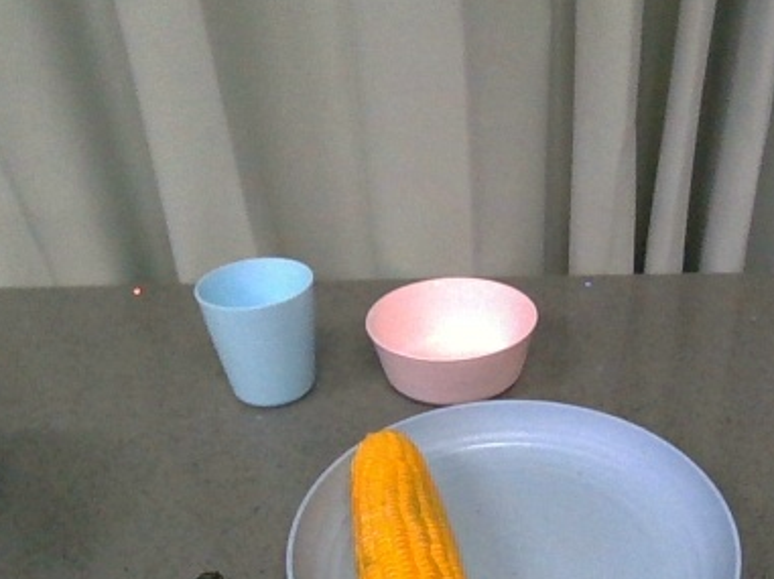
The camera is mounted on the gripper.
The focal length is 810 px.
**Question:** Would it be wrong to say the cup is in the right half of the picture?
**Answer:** yes

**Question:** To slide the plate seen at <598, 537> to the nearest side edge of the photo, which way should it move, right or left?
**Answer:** right

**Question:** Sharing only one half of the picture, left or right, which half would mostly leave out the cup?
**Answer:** right

